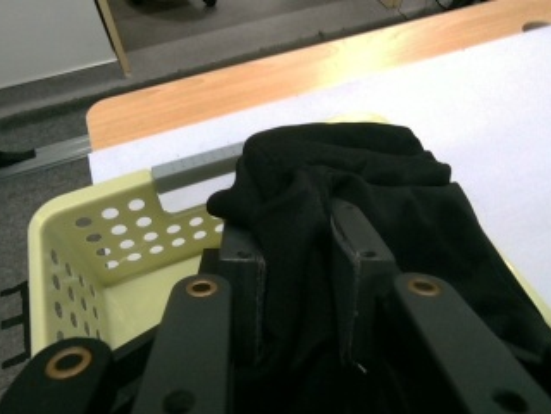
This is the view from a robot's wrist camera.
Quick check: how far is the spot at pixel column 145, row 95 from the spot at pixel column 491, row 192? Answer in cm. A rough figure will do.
34 centimetres.
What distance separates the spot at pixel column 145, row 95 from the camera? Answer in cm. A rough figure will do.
39 centimetres.
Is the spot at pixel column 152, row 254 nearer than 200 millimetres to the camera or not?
No.
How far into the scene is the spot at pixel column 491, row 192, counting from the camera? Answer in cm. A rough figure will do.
31 centimetres.
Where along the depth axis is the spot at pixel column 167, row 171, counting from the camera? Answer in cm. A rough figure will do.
20 centimetres.
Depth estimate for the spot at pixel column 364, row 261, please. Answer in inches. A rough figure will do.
3 inches.
